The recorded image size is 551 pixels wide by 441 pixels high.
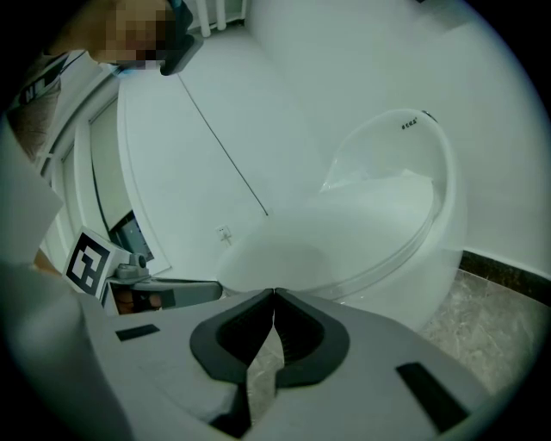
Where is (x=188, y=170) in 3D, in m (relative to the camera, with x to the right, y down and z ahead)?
(-0.613, -0.357, 0.794)

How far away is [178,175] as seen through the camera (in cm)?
78.3

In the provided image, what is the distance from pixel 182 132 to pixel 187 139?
3.59 inches

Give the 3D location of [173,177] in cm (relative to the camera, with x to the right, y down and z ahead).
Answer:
(-73.7, -31.3, 77.6)

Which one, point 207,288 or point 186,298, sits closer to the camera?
point 186,298

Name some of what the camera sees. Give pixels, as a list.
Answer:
- lid (345, 233)

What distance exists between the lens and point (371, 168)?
0.320 m

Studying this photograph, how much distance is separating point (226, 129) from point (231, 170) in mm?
319

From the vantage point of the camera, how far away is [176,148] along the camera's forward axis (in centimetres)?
75.2

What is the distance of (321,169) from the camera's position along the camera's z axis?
0.972 metres

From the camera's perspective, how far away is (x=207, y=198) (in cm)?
84.2

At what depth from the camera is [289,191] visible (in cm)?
94.5

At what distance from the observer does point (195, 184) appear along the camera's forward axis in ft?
2.677

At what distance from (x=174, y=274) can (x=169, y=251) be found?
0.636 ft

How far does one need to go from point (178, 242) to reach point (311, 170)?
115.2 cm

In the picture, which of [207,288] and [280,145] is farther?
[280,145]

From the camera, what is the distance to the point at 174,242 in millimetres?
828

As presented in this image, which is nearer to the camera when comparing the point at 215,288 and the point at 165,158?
the point at 215,288
